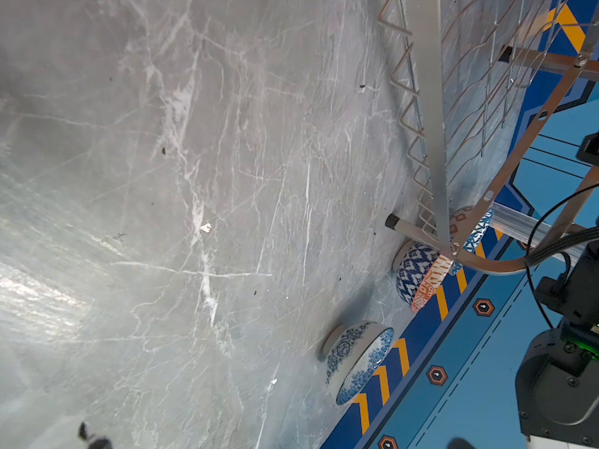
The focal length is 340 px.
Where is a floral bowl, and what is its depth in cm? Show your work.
Pixel: (359, 343)
Endpoints: (328, 386), (375, 322)
Size in pixels = sqrt((375 - 328)^2 + (386 - 322)^2) = 79 px
Actual size ≈ 9.6 cm
Distance = focal length * actual size / size in pixels = 340 * 9.6 / 79 = 41.3 cm
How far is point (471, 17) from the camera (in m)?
0.315
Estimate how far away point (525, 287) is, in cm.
82.2
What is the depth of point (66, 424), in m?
0.209
